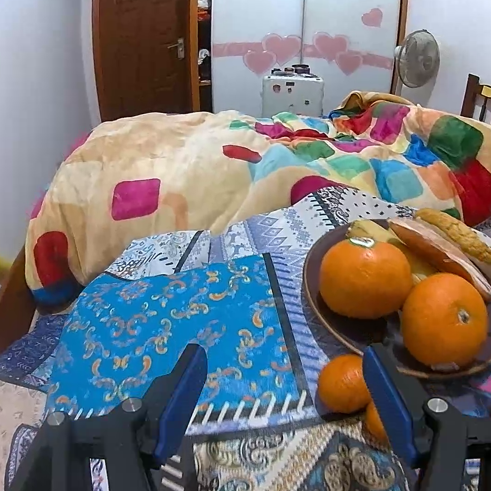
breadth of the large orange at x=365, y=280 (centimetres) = 6.2
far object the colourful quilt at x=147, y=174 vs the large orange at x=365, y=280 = colourful quilt
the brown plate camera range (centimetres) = 19.0
